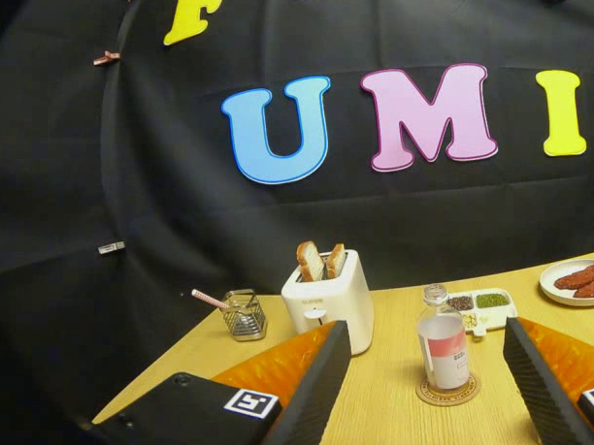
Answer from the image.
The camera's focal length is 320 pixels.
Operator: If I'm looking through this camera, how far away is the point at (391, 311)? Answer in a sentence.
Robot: The depth is 63.5 cm.
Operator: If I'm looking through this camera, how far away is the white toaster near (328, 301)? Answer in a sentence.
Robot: The depth is 48.0 cm.
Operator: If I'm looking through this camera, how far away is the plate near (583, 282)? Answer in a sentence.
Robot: The depth is 43.5 cm.
